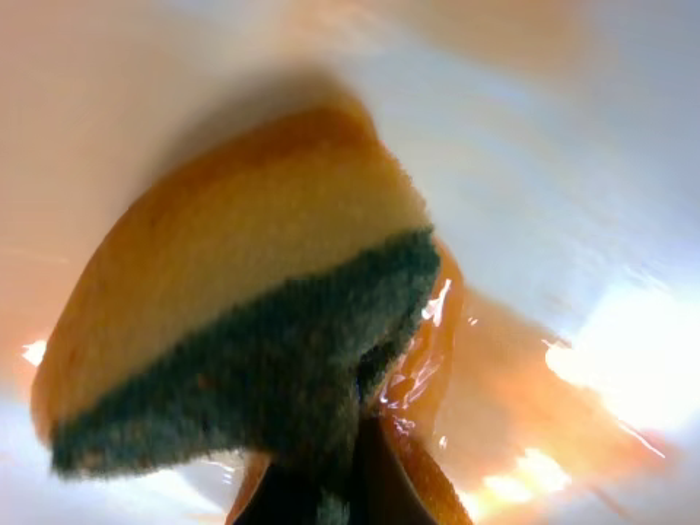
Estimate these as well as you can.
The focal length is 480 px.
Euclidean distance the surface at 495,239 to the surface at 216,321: 5cm
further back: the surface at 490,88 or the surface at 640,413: the surface at 640,413
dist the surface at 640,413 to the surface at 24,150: 12cm
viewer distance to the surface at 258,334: 8cm
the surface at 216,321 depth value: 8cm
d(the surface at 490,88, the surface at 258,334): 5cm
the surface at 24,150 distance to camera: 7cm
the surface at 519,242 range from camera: 8cm
